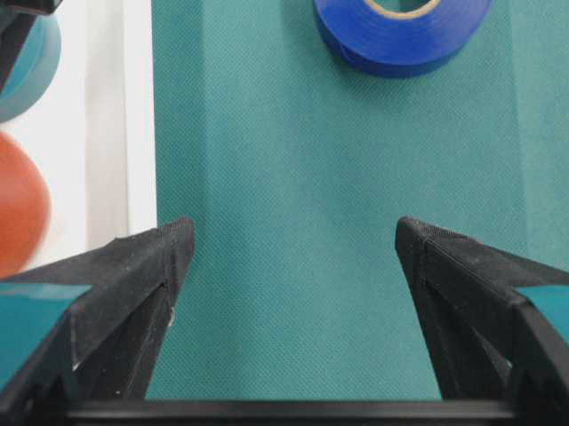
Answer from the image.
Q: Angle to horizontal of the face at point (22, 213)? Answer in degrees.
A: 40
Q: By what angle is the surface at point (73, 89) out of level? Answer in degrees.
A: 2
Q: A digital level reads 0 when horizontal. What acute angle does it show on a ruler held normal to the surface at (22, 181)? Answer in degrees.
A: 42
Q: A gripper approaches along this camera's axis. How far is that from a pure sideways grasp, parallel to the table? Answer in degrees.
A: 83
